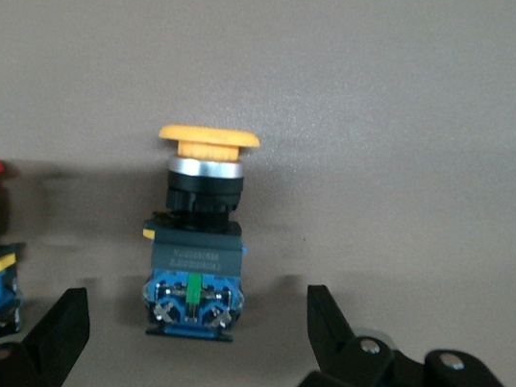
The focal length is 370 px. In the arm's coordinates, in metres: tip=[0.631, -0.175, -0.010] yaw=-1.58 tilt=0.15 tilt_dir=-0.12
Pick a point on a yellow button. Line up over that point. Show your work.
Yellow button: at (197, 232)
Going straight down, the gripper lands at: (197, 293)
Gap right in the picture ≈ 0.002 m
Gap up in the picture ≈ 0.031 m
Picture right, in the arm's axes = (cos(yaw), sin(yaw)) = (cos(-1.58), sin(-1.58)) = (-0.009, -1.000)
Picture up, in the arm's axes = (-sin(yaw), cos(yaw)) = (1.000, -0.009)
Move = gap right * picture right + gap up * picture up = 0.002 * (-0.009, -1.000) + 0.031 * (1.000, -0.009) = (0.031, -0.002) m
New position = tip + move = (0.631, -0.175) + (0.031, -0.002) = (0.662, -0.177) m
Length of the move = sqrt(0.031^2 + (-0.002)^2) = 0.031 m
Already lined up (within 0.02 m)? 0.031 >= 0.02, so no
